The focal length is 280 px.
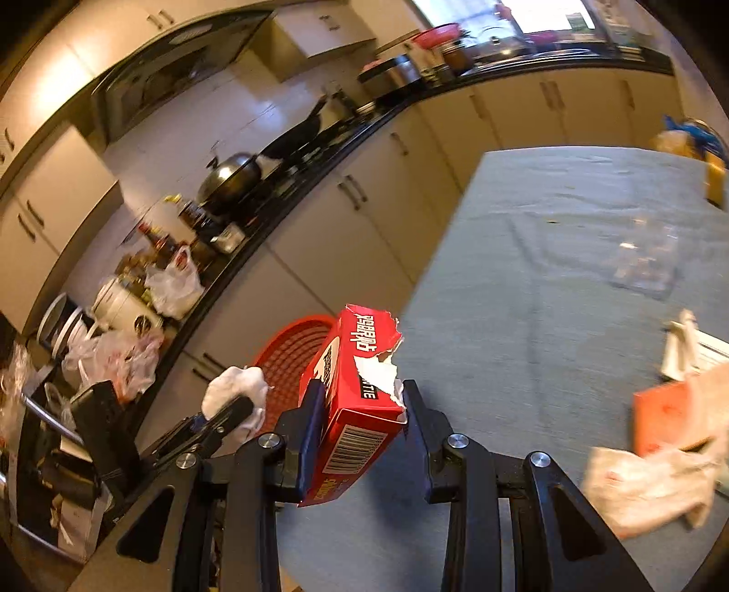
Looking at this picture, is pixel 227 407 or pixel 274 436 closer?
pixel 274 436

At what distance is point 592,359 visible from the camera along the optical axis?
161 mm

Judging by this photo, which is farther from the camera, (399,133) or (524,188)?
(399,133)

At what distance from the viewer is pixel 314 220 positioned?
2.925 feet

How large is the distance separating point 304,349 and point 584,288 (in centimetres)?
39.5

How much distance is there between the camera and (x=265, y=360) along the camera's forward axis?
0.43m

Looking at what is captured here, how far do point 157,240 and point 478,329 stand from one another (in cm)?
92.6

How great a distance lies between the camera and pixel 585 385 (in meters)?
0.15

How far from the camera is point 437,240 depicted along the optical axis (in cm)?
141.8

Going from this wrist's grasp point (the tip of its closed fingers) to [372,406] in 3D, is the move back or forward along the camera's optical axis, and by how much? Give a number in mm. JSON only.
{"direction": "back", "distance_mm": 32}

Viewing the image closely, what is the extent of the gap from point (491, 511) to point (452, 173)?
1.74 m

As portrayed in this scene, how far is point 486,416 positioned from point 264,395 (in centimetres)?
19.7

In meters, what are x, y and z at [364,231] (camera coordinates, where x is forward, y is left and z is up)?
(1.052, -0.021, 0.320)

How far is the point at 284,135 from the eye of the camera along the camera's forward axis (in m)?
0.93

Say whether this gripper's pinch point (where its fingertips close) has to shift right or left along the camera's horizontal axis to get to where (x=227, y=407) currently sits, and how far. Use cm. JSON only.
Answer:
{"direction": "left", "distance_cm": 11.6}

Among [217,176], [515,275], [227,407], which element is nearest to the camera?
[227,407]

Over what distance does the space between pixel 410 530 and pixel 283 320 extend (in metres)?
0.77

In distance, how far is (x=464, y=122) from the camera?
111.7cm

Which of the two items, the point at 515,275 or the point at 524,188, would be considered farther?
the point at 524,188

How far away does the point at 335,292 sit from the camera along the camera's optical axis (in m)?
1.00

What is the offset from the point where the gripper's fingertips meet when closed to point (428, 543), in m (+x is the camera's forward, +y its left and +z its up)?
(0.019, -0.050, -0.131)

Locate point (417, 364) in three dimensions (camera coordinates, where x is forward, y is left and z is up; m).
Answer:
(0.259, -0.056, -0.048)

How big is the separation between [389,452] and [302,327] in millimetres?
249

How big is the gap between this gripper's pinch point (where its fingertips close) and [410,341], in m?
0.16

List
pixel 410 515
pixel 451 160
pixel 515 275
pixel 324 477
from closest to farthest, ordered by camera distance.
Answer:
pixel 324 477
pixel 410 515
pixel 515 275
pixel 451 160

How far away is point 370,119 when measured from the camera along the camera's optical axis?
113.3 centimetres

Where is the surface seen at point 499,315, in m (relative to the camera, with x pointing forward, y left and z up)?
(0.240, -0.132, -0.002)
